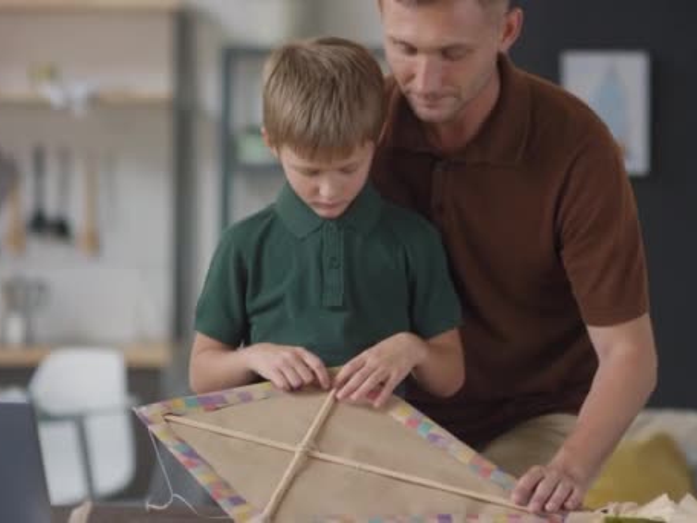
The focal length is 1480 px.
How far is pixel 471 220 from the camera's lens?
7.16 ft

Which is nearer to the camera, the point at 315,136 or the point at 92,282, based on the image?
the point at 315,136

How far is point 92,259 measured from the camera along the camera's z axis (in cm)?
671

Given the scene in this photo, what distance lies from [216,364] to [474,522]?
0.45 metres

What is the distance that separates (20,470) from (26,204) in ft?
17.1

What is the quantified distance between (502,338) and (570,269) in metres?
0.17

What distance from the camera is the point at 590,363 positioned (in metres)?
2.35

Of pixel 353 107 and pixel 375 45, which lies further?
pixel 375 45

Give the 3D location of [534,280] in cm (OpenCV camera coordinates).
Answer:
(28, 3, 223)

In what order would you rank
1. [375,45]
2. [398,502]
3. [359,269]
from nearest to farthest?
[398,502]
[359,269]
[375,45]

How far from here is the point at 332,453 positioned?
164 cm

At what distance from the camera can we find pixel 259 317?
6.36 feet

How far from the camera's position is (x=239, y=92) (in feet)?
21.1

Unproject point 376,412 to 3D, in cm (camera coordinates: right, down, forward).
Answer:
(3, 17, 171)

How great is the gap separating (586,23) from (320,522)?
381cm

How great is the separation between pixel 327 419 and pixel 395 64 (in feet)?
1.84

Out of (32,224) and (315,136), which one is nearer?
(315,136)

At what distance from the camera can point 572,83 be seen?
5.11 meters

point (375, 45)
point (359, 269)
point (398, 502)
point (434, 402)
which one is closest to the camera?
point (398, 502)

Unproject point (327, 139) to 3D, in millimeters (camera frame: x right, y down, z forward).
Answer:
(-25, -148, 1811)

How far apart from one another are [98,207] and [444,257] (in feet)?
15.9

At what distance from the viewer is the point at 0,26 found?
6608 millimetres

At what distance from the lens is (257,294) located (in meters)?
1.95
